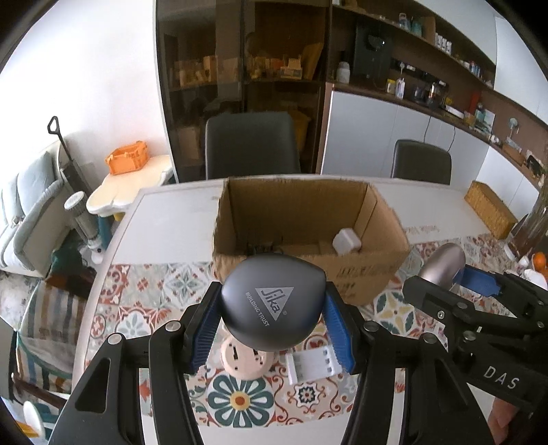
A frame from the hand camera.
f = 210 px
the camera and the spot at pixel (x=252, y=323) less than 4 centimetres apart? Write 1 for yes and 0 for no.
0
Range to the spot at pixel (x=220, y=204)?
~26.3 centimetres
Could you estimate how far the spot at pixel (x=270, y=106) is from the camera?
~103.2 centimetres
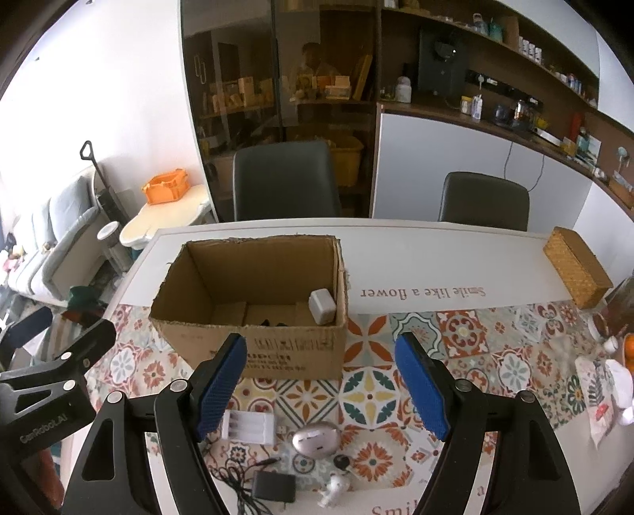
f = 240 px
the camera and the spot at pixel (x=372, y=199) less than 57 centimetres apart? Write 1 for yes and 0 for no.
0
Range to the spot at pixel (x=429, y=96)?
~93.7 centimetres
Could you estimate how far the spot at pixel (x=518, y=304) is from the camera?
~41.1 centimetres
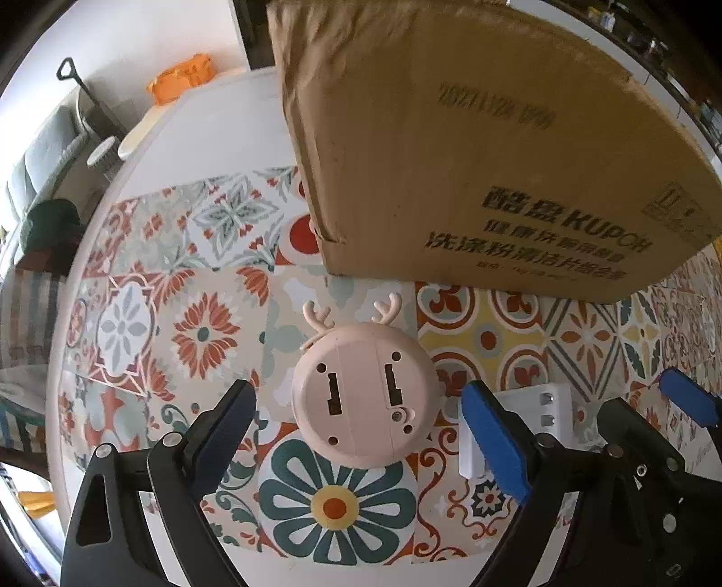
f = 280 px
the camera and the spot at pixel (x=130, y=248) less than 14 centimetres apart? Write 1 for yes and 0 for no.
0
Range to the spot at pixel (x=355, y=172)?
~8.4 centimetres
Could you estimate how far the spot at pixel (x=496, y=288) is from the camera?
~16.2 centimetres
